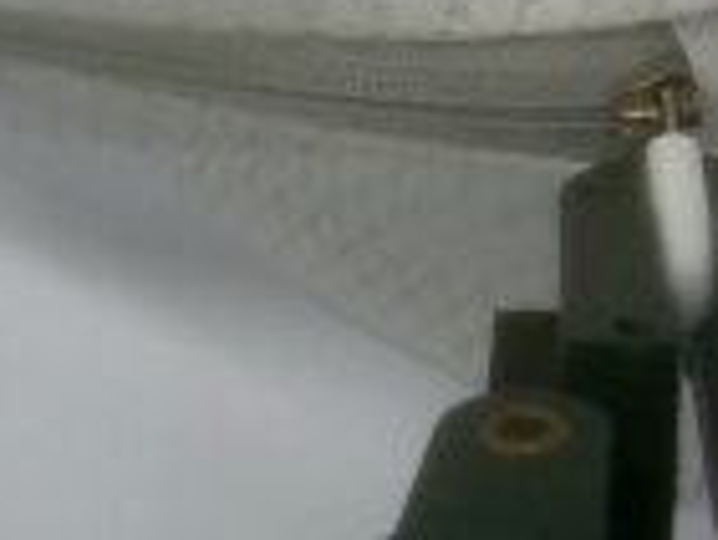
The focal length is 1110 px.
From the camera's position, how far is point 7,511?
0.208 meters

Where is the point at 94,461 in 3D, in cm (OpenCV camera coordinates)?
(-4.3, 3.2, 20.3)

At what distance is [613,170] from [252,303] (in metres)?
0.105

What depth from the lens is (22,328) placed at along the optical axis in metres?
0.212

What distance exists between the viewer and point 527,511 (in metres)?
0.063

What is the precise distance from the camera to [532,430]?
0.235 ft

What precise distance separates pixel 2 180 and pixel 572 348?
163 millimetres

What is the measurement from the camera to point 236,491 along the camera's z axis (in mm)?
192

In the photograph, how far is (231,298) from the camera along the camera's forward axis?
7.73 inches

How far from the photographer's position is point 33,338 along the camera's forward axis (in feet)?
0.692

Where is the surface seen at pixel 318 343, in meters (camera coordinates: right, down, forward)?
(-0.006, 0.012, 0.189)

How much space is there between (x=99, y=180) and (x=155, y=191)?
1.2 centimetres

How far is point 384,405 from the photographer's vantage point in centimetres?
18.4

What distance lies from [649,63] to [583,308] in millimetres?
31

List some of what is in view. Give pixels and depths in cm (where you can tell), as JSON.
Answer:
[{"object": "zipper", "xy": [150, 63]}, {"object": "slider", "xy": [659, 104], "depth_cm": 10.1}]
